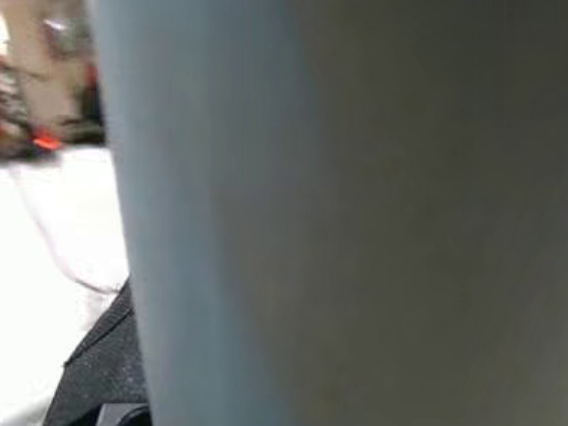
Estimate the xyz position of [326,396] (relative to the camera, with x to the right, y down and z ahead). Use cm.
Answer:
(0.4, 1.6, 5.4)

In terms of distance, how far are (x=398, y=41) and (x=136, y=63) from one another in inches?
0.81

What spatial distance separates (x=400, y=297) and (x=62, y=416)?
0.042 m

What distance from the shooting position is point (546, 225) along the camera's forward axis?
4.5cm

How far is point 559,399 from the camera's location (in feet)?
0.178

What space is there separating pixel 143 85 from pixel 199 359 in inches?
1.01

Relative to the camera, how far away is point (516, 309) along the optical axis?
49 millimetres

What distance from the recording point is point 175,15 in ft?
0.139

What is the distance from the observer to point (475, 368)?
5.1cm

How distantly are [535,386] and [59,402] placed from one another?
0.049 meters

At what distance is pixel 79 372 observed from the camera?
0.235 feet

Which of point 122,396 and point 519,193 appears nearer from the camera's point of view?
point 519,193

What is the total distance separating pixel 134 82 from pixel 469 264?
0.030 metres

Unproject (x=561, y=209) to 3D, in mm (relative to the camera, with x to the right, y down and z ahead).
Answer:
(20, 0, 45)

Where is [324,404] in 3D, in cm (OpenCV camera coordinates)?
(0.4, 1.7, 5.5)

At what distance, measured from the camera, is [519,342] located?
0.165ft

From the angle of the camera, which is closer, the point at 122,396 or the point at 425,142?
the point at 425,142

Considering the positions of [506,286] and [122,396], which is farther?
[122,396]

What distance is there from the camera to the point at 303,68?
0.041 meters

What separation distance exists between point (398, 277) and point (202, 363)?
21mm

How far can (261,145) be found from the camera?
0.044 meters
